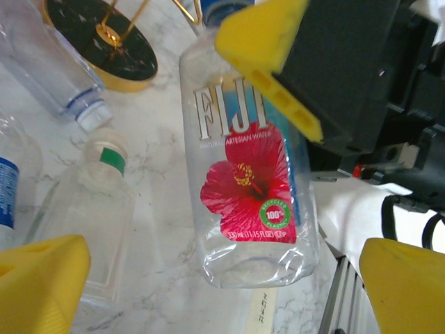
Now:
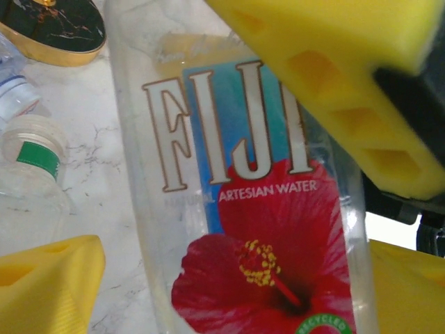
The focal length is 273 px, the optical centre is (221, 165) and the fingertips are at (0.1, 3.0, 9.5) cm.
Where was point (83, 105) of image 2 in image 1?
[137, 123]
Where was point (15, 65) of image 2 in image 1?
[99, 91]
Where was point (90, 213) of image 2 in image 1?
[142, 209]
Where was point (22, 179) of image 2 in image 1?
[104, 174]
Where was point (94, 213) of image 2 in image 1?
[145, 210]
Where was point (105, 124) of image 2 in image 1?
[153, 140]
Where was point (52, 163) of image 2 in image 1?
[121, 165]
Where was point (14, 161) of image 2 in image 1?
[97, 161]
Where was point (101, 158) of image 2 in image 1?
[151, 167]
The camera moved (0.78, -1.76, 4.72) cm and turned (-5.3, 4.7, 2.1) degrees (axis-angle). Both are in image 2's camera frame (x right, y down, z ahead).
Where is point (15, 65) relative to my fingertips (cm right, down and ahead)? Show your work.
Match in image 1: (99, 91)
Lens distortion: small
Without the rotation = (99, 91) rotated by (5.3, -4.7, -2.1) degrees = (63, 65)
Shift in x = 63 - 15 = 48 px
Pixels from centre = 63 - 221 = -158 px
Depth = (focal length * move right - pixels from centre * move ahead) / shift = (273 * 0.78 - (-158) * 4.72) / 48 = (212.94 - (-745.76)) / 48 = 958.7 / 48 = 20.0 cm
Right of the camera ~ -15.3 cm
Down from the camera ~ -7.5 cm
From the fingertips = (right, down, depth) - fingertips = (-15.3, -7.5, 20.0) - (0.1, 3.0, 9.5) = (-15.4, -10.5, 10.5) cm
Would the fingertips close on that exact spot? no
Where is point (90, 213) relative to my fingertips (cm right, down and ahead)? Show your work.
Match in image 1: (142, 209)
Lens distortion: small
Without the rotation = (142, 209) rotated by (5.3, -4.7, -2.1) degrees = (119, 188)
Shift in x = 119 - 90 = 29 px
Pixels from centre = 119 - 221 = -102 px
Depth = (focal length * move right - pixels from centre * move ahead) / shift = (273 * 0.78 - (-102) * 4.72) / 29 = (212.94 - (-481.44)) / 29 = 694.38 / 29 = 23.9 cm
Right of the camera = (x - centre x) * depth / focal length = (90 - 221) * 23.9 / 273 = -11.5 cm
Down from the camera = (y - centre y) * depth / focal length = (213 - 165) * 23.9 / 273 = 4.2 cm
From the fingertips = (right, down, depth) - fingertips = (-11.5, 4.2, 23.9) - (0.1, 3.0, 9.5) = (-11.6, 1.2, 14.4) cm
Would the fingertips close on that exact spot? no
